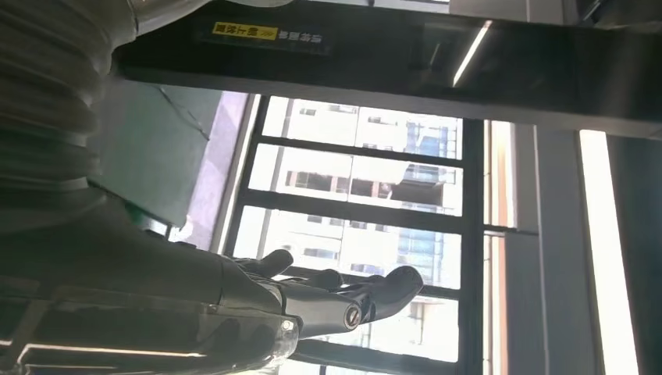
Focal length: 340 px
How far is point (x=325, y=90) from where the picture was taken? Approximately 0.43 meters.
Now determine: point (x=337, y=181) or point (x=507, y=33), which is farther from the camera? Point (x=337, y=181) is deeper.
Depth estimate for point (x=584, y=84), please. Somewhere near 0.41 meters.
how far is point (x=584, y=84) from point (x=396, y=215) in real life About 2.30 meters apart.
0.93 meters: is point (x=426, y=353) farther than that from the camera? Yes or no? Yes
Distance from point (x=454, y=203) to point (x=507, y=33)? Straight line: 2.35 meters.
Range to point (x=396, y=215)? Estimated at 2.67 meters.
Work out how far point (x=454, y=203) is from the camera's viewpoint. Maybe 2.64 meters.
